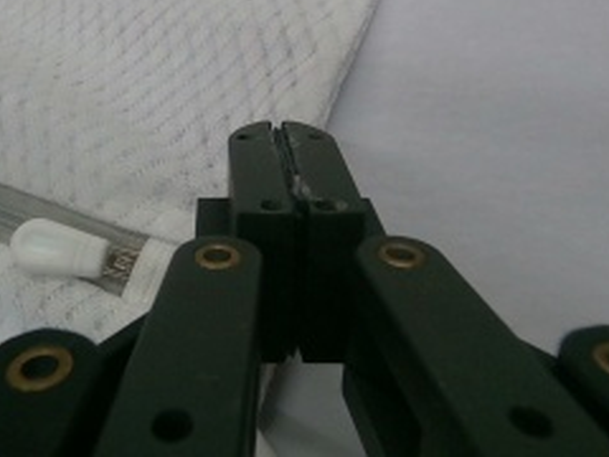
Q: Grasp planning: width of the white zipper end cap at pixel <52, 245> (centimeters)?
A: about 1.0cm
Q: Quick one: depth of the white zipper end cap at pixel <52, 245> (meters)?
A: about 0.112m
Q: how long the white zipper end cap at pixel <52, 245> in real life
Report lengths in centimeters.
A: about 2.0cm
